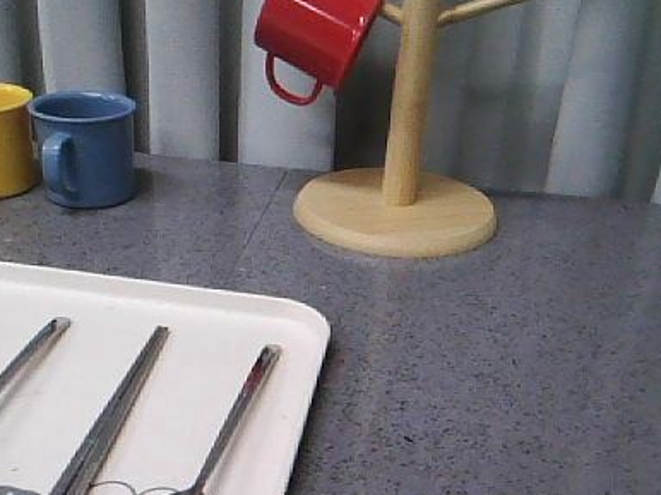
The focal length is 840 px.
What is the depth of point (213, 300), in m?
0.486
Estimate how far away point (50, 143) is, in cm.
58.0
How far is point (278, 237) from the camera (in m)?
0.589
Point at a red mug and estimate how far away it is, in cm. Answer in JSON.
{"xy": [317, 12], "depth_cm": 54.6}
